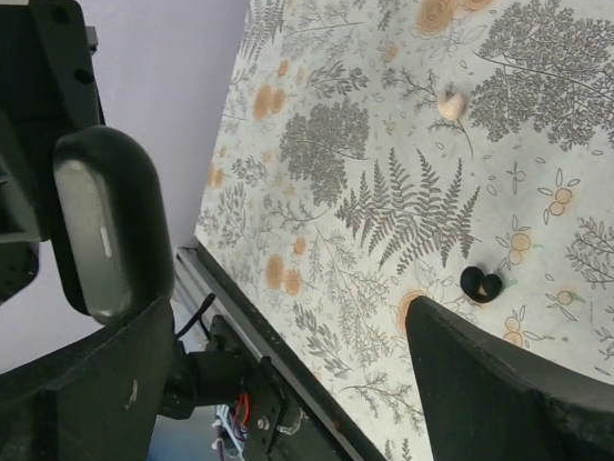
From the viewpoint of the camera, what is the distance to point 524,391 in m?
0.076

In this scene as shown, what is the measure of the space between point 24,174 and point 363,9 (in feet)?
1.257

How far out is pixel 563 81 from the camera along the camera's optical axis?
0.291 m

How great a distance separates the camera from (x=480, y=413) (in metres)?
0.092

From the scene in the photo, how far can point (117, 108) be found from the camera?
0.686 meters

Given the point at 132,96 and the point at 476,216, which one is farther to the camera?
the point at 132,96

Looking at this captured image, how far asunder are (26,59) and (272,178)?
365 millimetres

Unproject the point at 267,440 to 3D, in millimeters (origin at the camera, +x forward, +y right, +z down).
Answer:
(502, -43, 224)

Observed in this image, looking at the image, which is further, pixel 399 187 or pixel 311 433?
pixel 311 433

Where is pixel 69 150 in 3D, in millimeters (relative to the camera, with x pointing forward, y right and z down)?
(139, -70, -23)

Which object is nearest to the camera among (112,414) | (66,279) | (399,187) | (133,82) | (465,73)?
(112,414)

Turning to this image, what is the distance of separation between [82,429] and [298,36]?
1.762 feet

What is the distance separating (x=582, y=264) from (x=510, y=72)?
0.134m

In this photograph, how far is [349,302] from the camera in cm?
42.8

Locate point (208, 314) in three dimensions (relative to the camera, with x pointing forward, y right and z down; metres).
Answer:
(0.676, -0.141, 0.120)

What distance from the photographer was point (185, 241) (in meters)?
0.813

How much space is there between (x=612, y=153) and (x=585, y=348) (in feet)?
0.348

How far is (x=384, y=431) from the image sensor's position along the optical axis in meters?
0.375

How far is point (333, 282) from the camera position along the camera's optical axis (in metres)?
0.450

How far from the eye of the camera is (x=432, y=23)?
0.383m

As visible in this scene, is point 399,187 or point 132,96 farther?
point 132,96

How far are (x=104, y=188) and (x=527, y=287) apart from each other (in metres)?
0.251

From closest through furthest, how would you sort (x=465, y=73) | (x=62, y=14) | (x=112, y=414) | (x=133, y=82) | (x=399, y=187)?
(x=112, y=414)
(x=62, y=14)
(x=465, y=73)
(x=399, y=187)
(x=133, y=82)
